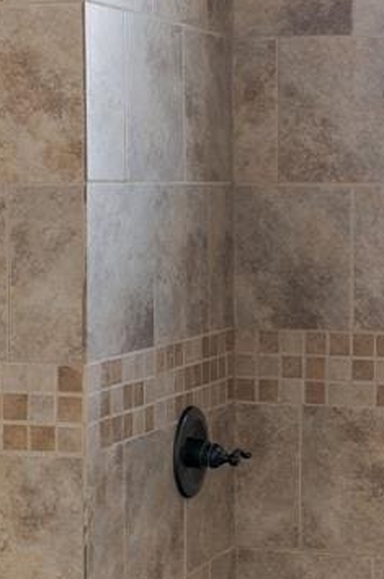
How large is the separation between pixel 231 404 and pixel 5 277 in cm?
88

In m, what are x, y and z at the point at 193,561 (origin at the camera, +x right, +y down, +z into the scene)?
(0.00, 0.56, 3.34)

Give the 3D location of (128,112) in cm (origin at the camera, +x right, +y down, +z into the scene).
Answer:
(-12, -33, 299)

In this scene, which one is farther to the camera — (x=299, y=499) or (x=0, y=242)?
(x=299, y=499)

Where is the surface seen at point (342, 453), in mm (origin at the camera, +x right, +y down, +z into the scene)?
(328, 358, 3516)

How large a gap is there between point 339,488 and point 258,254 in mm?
541

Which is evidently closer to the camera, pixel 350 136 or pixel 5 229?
pixel 5 229

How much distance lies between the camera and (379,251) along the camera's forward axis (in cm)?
347

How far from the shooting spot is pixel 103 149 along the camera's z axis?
2881 millimetres

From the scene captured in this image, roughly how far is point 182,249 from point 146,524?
0.56 metres

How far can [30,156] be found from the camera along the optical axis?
9.34 feet

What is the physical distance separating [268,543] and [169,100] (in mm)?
1042

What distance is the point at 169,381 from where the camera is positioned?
3.20 meters

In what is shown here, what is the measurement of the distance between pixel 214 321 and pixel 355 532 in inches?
21.8

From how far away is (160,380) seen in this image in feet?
10.3

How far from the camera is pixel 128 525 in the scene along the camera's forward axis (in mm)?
3000

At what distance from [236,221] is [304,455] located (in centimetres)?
54

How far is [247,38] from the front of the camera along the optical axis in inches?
140

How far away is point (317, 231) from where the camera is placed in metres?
3.51

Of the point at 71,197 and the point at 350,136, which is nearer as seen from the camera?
the point at 71,197

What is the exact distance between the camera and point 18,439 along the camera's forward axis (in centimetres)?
287
